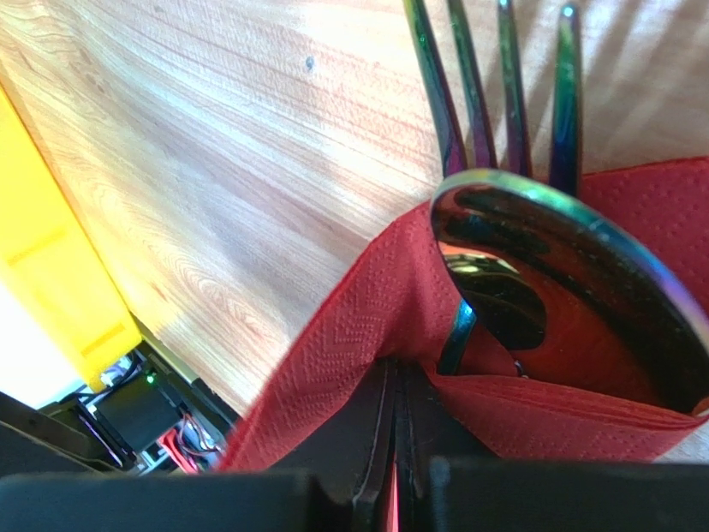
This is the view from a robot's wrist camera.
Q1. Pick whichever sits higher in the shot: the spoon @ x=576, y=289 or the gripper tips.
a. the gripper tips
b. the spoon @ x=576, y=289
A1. b

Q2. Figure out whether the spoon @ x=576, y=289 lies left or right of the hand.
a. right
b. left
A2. a

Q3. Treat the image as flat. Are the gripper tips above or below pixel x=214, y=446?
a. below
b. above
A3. b

